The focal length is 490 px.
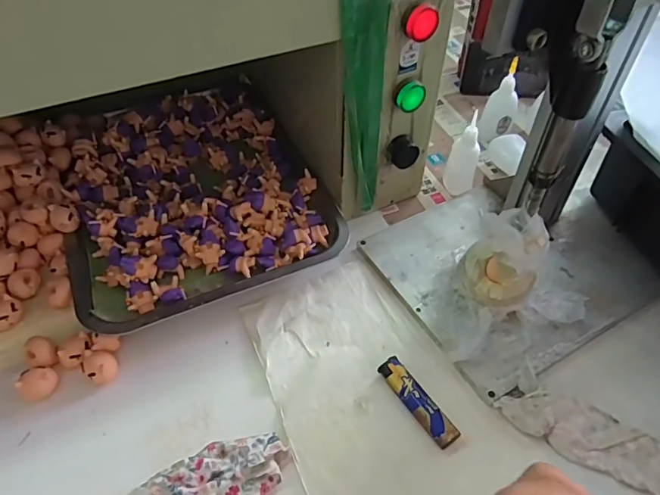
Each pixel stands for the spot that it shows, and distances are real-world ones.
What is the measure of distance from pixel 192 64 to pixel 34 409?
46.8cm

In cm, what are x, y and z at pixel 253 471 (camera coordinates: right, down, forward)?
(-5.6, 16.4, 35.6)

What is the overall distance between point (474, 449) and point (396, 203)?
278mm

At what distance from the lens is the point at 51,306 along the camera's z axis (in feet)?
1.463

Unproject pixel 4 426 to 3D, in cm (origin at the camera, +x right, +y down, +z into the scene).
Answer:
(-26.2, 14.4, 39.1)

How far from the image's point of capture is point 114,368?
0.414 m

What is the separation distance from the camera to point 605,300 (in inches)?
17.99

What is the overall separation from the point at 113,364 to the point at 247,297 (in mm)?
130

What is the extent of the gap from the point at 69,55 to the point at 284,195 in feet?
1.049

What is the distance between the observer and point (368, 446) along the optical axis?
14.83 inches

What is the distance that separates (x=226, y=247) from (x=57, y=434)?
0.207 metres

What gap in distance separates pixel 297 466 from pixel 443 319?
0.580 ft

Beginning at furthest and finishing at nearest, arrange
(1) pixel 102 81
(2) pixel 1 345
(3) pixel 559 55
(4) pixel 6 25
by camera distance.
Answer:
(1) pixel 102 81 → (4) pixel 6 25 → (2) pixel 1 345 → (3) pixel 559 55

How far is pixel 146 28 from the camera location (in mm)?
620

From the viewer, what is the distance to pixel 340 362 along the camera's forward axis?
16.69 inches

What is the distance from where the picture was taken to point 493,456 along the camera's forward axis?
1.214 ft

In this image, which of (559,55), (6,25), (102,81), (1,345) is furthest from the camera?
(102,81)

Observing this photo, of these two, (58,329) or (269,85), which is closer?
(58,329)

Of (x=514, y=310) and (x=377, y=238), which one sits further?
(x=377, y=238)

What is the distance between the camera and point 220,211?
0.487 meters

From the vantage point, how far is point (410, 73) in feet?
1.428

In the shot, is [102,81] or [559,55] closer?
[559,55]

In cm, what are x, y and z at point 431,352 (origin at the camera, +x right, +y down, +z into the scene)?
(9.1, 9.3, 43.3)
